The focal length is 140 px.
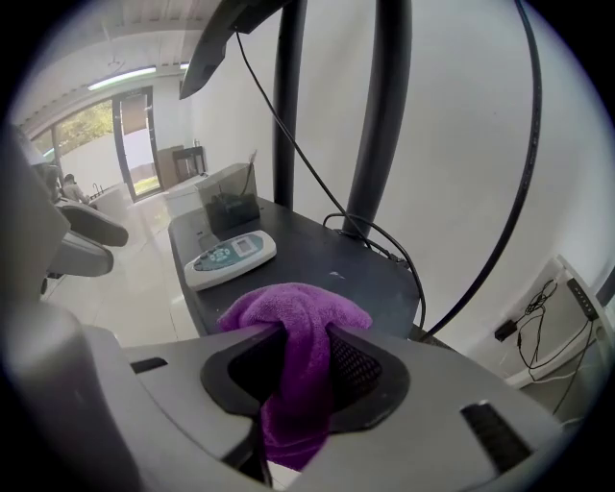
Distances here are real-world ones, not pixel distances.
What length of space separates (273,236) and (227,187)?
0.376 ft

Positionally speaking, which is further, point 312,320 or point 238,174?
point 238,174

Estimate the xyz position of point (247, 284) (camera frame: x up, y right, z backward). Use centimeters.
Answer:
(-4.2, -6.8, -15.1)

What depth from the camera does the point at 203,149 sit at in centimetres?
160.6

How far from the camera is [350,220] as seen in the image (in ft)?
0.697

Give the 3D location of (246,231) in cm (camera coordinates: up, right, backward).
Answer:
(2.7, -10.7, -23.6)

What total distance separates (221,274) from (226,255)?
0.086ft

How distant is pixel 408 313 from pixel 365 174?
0.583ft

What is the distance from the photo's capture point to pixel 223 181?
0.671 ft

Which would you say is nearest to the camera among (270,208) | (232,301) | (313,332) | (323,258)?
(313,332)

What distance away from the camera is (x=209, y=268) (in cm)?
14.7

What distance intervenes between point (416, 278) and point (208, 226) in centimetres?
34.9

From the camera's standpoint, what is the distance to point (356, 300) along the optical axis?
0.140 meters

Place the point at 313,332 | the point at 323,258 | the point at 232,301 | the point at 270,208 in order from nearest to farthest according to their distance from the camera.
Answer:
the point at 313,332 → the point at 232,301 → the point at 323,258 → the point at 270,208

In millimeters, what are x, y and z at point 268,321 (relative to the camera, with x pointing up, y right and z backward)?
(-53, -29, -95)

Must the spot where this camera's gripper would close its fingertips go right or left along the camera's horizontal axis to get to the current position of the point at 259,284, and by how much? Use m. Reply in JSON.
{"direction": "left", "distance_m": 0.047}

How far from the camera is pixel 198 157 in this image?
1.733 meters

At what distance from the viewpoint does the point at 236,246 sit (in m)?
0.172

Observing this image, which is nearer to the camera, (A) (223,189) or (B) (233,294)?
(B) (233,294)

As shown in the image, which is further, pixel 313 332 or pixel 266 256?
pixel 266 256

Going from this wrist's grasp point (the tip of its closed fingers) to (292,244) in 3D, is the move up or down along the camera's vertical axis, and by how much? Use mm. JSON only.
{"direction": "up", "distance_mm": 56}

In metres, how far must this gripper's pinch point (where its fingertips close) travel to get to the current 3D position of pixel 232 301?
0.079

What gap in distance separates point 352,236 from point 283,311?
17.2cm

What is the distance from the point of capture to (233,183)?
0.215m

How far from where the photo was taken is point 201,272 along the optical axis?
0.143 m

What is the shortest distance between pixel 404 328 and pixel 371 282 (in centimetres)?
6.0

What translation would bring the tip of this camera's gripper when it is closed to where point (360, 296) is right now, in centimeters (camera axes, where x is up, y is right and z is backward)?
(0.1, 6.1, -3.7)
